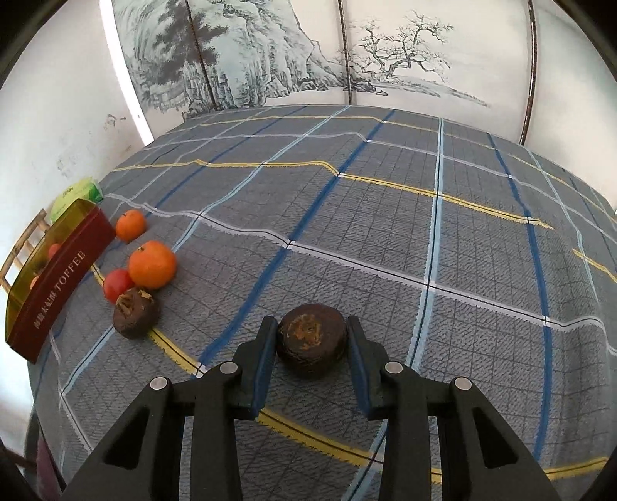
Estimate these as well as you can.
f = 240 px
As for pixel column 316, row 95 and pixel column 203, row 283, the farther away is pixel column 316, row 95.
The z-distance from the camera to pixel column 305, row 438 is 4 inches.
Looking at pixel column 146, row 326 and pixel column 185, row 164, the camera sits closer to pixel column 146, row 326.
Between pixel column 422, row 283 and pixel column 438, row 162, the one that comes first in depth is pixel column 422, row 283.
